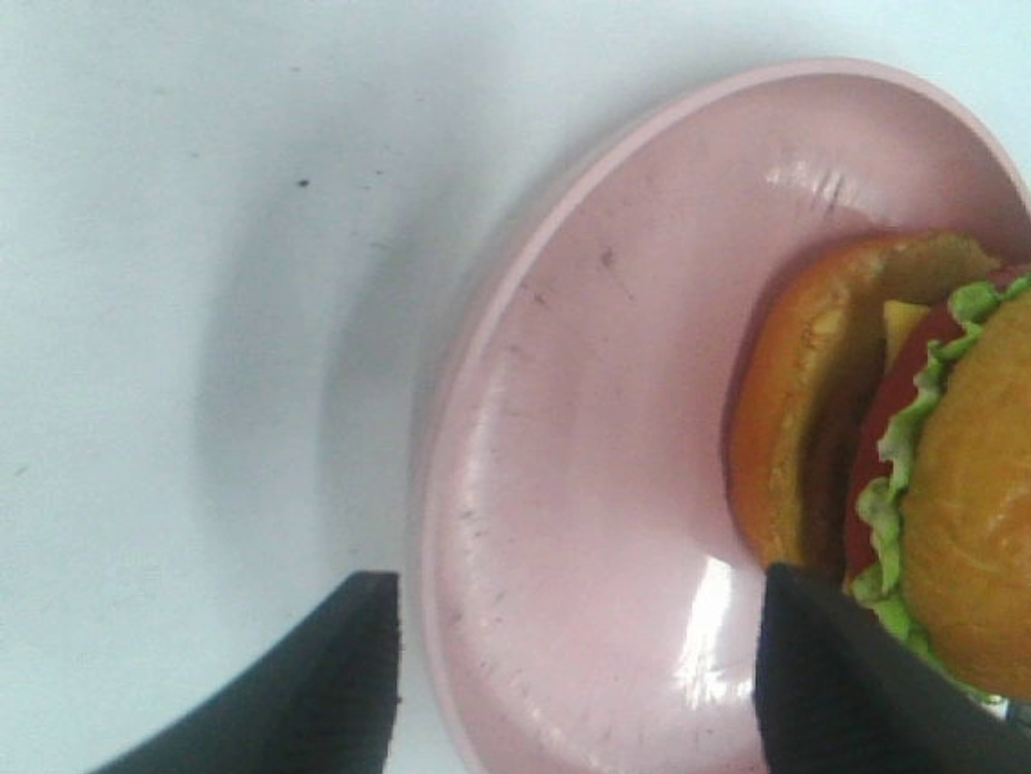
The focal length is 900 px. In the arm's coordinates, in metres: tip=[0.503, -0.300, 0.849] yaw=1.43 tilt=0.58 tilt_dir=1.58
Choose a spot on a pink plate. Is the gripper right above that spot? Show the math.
Pink plate: at (582, 544)
Spot straight below the gripper: (351, 453)
Gap right in the image ~ 0.053 m
Gap up in the image ~ -0.031 m
Image right, in the arm's axes = (cos(yaw), sin(yaw)) = (cos(1.43), sin(1.43)) = (0.140, 0.990)
Image up, in the arm's axes = (-sin(yaw), cos(yaw)) = (-0.990, 0.140)
Move = gap right * image right + gap up * image up = 0.053 * (0.140, 0.990) + (-0.031) * (-0.990, 0.140) = (0.038, 0.048) m
Goal = tip + move = (0.503, -0.300) + (0.038, 0.048) = (0.541, -0.252) m
Length of the move = sqrt(0.038**2 + 0.048**2) = 0.061 m
Lined up (within 0.02 m)? 0.061 >= 0.02, so no
